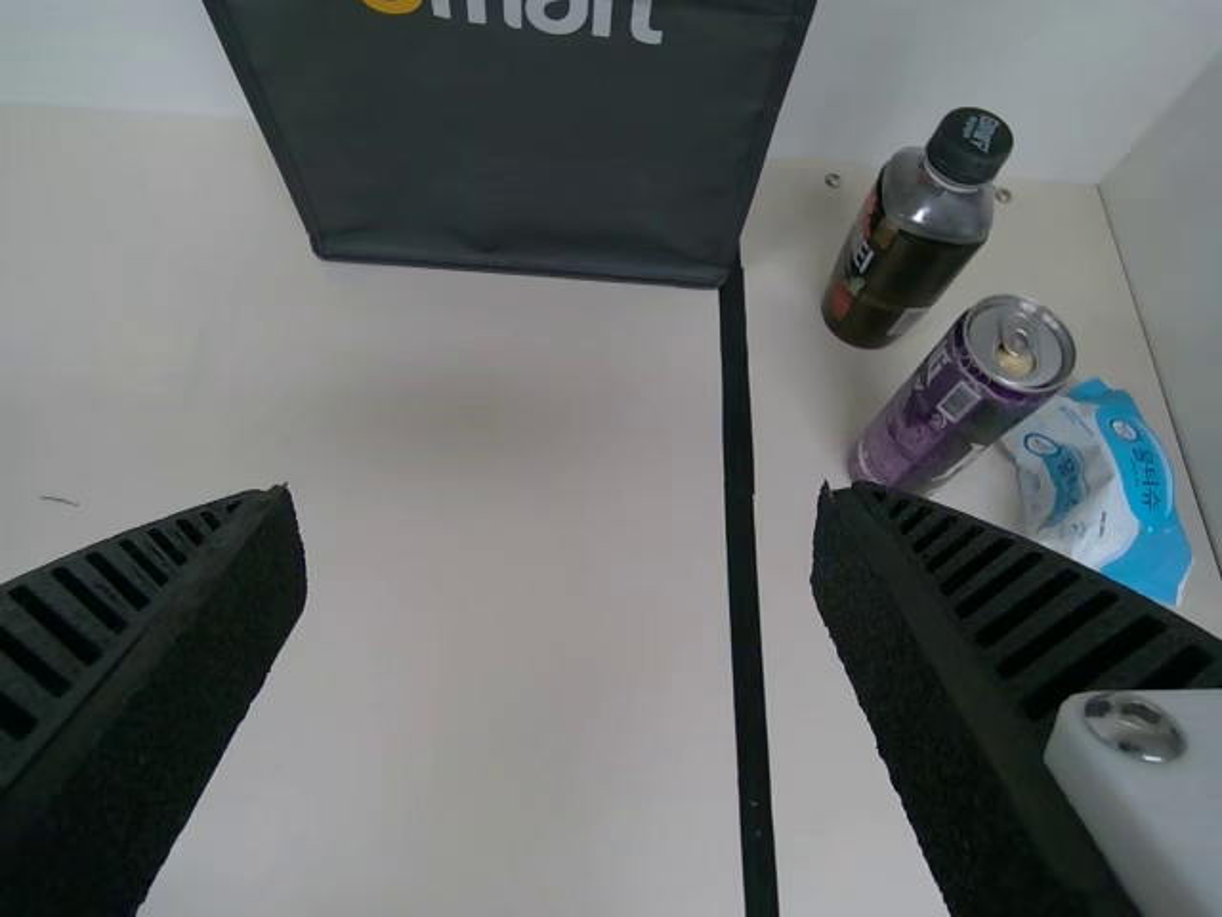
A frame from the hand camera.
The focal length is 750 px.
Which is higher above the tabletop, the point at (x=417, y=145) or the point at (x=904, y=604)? The point at (x=904, y=604).
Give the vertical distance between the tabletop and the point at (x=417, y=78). 0.150 metres.
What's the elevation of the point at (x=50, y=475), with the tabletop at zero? 0.000 metres.
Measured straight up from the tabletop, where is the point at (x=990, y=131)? 0.159 metres.
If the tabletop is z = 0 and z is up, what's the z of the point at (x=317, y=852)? 0.000 metres.
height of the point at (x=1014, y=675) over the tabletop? 0.358 metres.
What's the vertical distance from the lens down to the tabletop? 0.433 metres.
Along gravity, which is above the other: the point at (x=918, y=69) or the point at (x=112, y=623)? The point at (x=112, y=623).
